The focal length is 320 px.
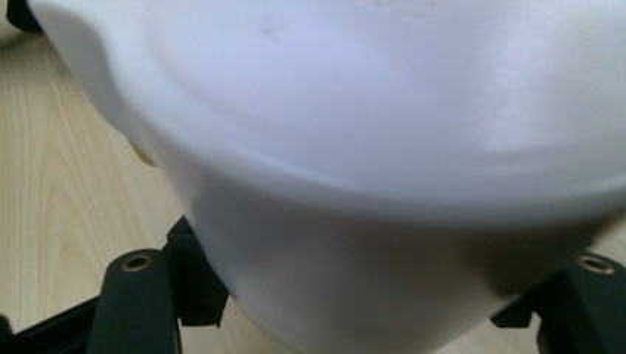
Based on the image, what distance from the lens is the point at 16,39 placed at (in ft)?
0.97

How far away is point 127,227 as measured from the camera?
0.19 meters

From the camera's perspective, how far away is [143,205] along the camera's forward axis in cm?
19.9

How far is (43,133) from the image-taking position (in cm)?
22.9

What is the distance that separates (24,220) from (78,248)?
46mm

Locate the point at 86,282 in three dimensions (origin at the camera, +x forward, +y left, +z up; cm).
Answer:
(17.4, 12.4, -5.8)

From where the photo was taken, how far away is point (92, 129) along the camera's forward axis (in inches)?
9.27

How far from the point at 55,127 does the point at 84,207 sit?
0.260ft

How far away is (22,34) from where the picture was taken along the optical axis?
30.2 cm

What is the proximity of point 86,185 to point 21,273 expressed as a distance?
5.9 cm

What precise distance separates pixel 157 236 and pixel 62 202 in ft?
0.24

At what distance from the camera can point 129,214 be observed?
19.7 cm

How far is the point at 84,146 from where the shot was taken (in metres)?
0.23

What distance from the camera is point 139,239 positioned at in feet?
0.61

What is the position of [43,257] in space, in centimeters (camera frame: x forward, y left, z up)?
(18.4, 15.5, -4.7)

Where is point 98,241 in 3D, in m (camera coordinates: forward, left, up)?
(0.188, 0.126, -0.038)

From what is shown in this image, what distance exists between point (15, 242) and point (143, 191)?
0.249 ft
